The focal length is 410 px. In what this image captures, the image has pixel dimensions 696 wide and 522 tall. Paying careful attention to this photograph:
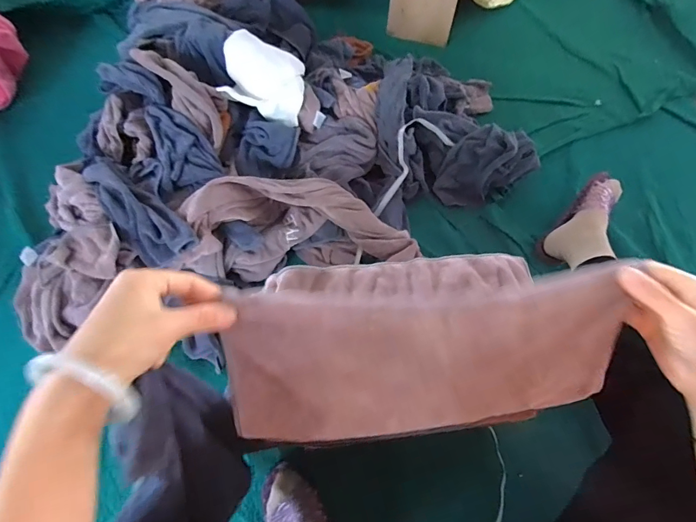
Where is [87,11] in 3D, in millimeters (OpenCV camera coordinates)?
(-681, -653, 1087)

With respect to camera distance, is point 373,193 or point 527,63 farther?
point 527,63

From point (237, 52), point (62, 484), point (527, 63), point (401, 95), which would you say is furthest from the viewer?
point (527, 63)

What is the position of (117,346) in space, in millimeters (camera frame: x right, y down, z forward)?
(-146, 55, 263)

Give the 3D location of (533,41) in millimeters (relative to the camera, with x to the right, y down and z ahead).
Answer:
(530, -625, 1139)

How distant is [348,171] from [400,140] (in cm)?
11.9

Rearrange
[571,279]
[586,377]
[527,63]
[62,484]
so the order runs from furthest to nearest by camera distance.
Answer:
1. [527,63]
2. [586,377]
3. [571,279]
4. [62,484]

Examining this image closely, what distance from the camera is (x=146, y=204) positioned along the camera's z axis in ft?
2.225

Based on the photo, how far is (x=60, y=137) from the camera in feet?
3.156

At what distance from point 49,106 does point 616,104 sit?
1391mm

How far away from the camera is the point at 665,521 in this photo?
374mm

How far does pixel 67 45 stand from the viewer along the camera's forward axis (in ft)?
3.481

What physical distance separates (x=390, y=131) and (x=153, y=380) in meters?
0.655

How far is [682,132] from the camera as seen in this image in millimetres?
980

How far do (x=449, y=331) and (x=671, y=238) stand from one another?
2.581 ft

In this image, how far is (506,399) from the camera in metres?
0.373

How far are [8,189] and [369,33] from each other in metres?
0.962

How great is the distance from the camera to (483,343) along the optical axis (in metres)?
0.332

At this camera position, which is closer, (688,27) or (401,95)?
(401,95)

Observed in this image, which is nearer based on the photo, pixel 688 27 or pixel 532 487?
pixel 532 487

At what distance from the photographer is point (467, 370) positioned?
34.2 centimetres

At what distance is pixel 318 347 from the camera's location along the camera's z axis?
341 mm

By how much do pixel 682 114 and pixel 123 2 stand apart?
4.921 feet
